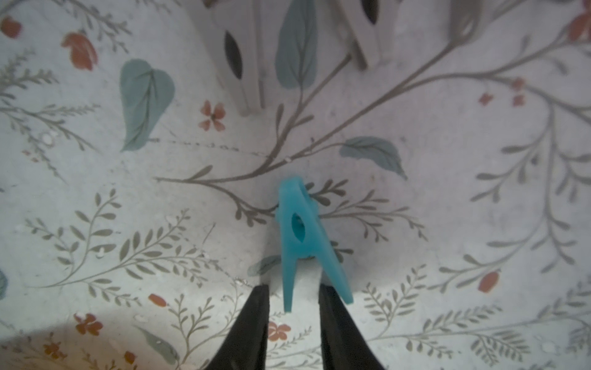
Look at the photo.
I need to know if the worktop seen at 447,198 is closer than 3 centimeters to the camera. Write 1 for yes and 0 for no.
0
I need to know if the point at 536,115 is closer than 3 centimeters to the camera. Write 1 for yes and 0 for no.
0
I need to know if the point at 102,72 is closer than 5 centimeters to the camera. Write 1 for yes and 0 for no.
0
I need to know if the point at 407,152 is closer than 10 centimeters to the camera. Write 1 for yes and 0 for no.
1
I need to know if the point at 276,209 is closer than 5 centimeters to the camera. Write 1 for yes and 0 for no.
0
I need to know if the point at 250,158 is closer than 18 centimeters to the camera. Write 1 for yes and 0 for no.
1
